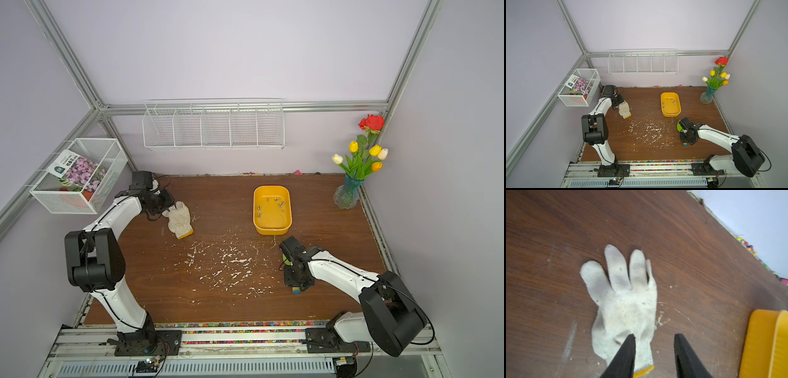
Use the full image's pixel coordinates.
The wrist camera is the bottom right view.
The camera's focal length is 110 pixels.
1. How should I move, left or right, to get my gripper in line with the white glove located at <623, 305>?
left
2. How much does the wrist need to advance for the fingertips to be even with the white glove located at <623, 305> (cm)?
8.1
